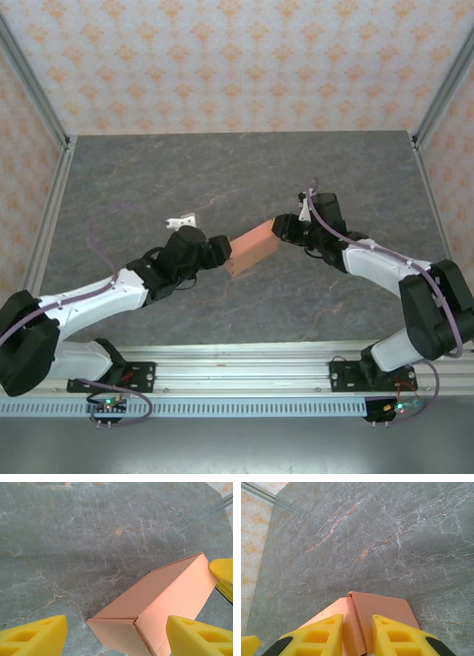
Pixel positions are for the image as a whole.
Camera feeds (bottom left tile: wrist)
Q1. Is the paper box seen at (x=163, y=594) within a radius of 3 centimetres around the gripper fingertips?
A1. no

